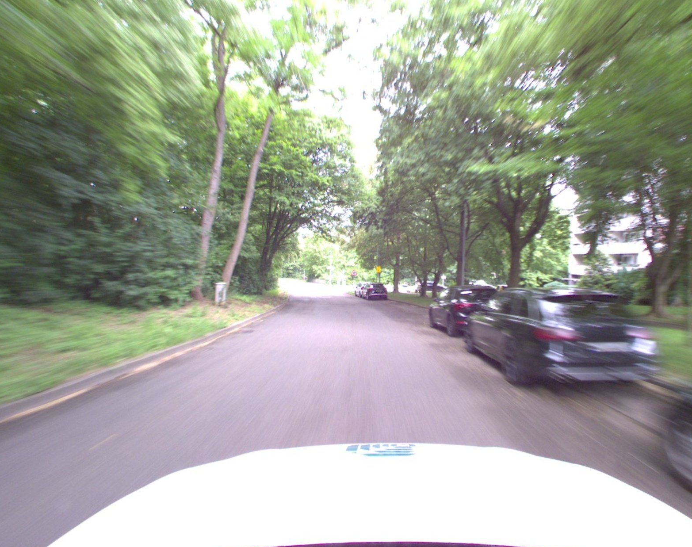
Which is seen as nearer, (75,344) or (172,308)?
(75,344)

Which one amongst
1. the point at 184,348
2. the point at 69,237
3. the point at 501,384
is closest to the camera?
the point at 501,384

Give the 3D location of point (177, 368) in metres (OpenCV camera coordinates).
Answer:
(-3.07, 1.74, 8.17)

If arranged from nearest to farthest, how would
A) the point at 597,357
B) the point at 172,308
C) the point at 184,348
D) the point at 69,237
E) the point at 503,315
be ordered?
the point at 597,357 < the point at 503,315 < the point at 184,348 < the point at 69,237 < the point at 172,308

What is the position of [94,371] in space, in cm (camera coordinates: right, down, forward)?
(-400, 155, 717)

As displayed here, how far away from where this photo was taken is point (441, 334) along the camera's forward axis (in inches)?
484

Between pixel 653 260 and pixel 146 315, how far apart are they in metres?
21.5

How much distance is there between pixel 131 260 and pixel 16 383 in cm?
882

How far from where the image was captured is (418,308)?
80.4 ft

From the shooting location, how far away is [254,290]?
28670mm

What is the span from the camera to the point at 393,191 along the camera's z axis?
2519 centimetres

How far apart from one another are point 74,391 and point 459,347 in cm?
740

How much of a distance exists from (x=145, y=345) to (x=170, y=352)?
1.68 ft

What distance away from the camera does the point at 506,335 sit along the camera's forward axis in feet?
21.9

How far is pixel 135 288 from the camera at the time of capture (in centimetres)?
1383

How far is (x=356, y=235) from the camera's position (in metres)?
46.8

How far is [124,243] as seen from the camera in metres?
15.1

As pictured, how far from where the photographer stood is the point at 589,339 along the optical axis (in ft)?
17.6

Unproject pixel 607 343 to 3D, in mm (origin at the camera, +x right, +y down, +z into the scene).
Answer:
(3437, 906, 5350)

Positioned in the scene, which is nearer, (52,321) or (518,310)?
(518,310)

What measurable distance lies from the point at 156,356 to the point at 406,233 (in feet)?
108

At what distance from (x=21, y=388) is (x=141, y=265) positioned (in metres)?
8.36

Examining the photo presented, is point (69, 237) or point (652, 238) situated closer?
point (69, 237)
